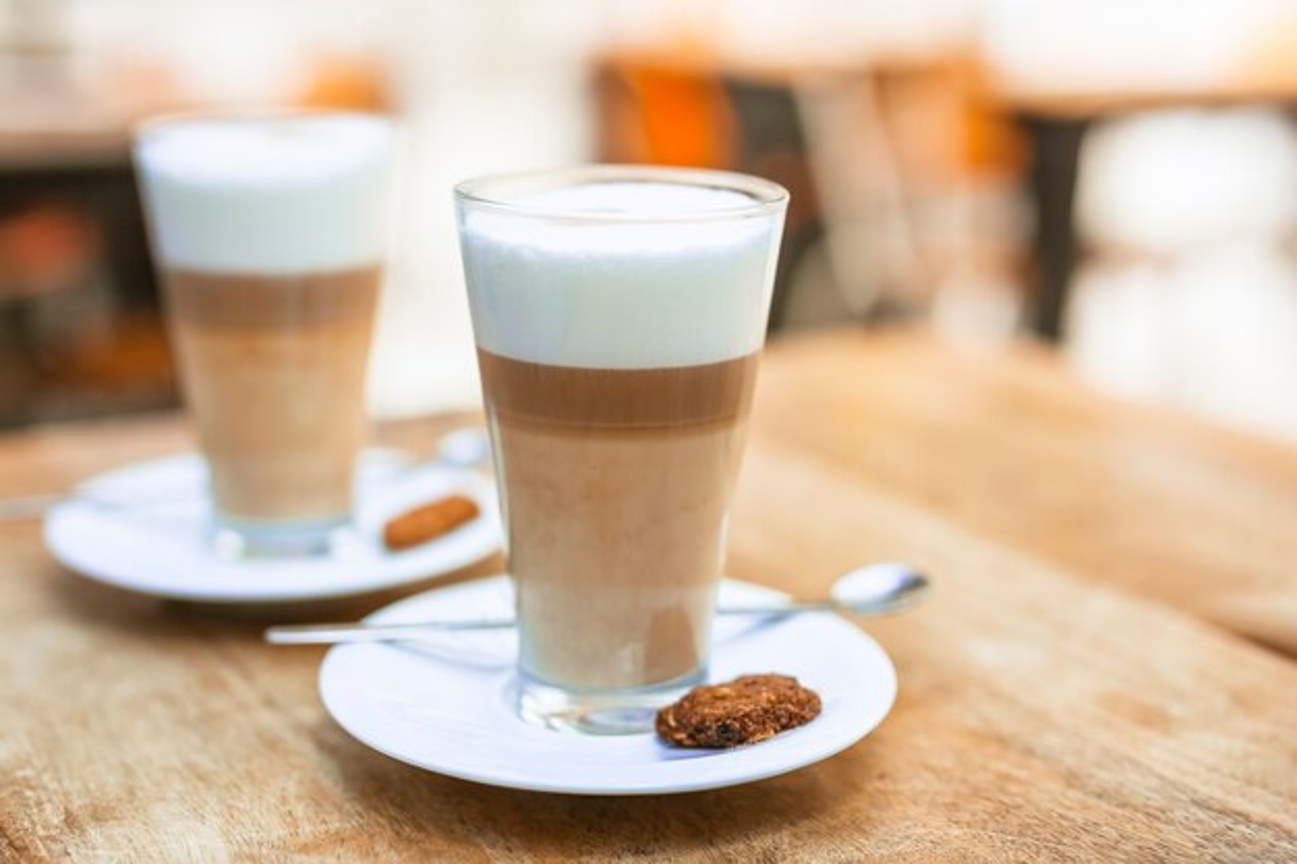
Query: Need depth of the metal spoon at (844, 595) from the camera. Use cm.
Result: Depth: 69.2 cm.
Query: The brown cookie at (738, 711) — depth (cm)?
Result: It's 59.0 cm away.
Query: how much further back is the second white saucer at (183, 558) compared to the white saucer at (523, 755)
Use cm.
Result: 15.2 cm farther.
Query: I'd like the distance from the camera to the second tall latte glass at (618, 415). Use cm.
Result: About 59.9 cm.
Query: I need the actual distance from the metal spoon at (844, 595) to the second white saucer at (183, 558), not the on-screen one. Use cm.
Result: Best guess: 20.4 cm.
